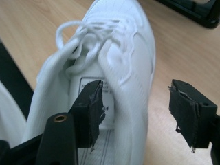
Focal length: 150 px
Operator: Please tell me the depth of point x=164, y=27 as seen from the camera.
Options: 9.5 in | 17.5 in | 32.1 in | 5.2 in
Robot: 9.5 in
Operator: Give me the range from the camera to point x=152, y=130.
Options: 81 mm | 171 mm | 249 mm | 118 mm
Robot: 171 mm
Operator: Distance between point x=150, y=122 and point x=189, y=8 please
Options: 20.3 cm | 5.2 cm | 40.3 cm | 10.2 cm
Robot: 20.3 cm
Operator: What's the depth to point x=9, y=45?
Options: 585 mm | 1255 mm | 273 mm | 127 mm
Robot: 273 mm
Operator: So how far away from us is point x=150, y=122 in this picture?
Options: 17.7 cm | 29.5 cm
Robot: 17.7 cm
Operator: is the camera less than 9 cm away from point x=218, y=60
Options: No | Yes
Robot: No
